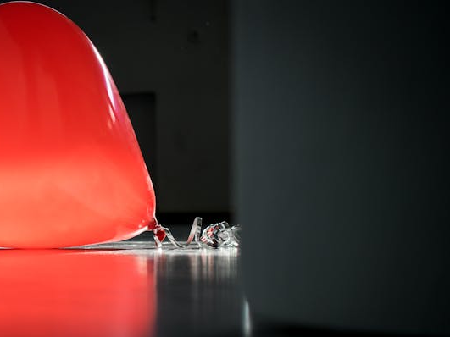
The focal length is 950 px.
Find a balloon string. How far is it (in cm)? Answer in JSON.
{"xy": [200, 238], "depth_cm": 113.3}
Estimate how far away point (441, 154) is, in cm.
59.4
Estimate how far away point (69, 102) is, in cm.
104.2
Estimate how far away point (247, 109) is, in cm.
63.6
